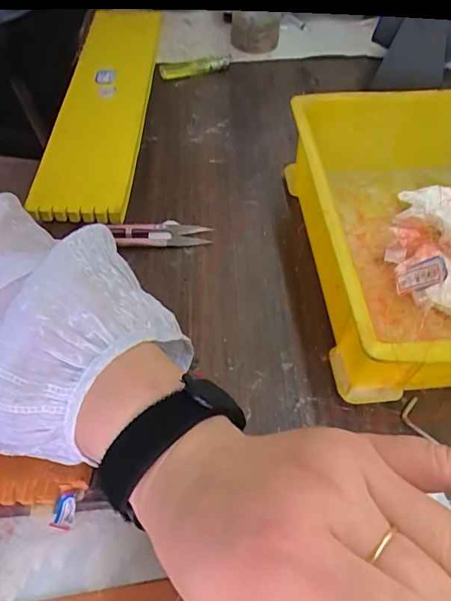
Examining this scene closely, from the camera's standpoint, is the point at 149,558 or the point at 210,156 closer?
the point at 149,558

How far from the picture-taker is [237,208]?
420mm

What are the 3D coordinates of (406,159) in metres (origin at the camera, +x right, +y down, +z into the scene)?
(0.207, -0.162, 0.546)

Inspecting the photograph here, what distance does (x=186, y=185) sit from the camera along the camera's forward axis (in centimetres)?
43.4

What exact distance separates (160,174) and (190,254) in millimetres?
100

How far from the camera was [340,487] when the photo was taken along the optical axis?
14.5cm

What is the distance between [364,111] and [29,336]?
34.2 cm

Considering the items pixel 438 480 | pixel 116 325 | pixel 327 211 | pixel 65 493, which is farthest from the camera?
pixel 327 211

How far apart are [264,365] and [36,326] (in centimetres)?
15.5

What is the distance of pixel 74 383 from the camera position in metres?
0.221

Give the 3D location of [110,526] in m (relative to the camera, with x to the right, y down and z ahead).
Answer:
(-0.064, 0.127, 0.268)

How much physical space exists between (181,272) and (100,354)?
0.149 metres

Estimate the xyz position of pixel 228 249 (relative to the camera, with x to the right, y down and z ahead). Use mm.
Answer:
(2, -42, 395)

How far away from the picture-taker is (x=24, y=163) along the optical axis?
0.766 metres

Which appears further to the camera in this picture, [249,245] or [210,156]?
[210,156]

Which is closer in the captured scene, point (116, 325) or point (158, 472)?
point (158, 472)

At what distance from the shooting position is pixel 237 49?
53.5 cm

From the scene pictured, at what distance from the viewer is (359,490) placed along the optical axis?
14.5 centimetres

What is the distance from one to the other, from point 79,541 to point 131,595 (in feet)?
0.134

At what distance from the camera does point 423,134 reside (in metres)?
0.494

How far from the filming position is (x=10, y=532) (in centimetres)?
26.2

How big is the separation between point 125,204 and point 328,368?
0.207 metres

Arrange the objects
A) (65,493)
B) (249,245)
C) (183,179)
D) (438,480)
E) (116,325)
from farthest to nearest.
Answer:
(183,179), (249,245), (65,493), (116,325), (438,480)
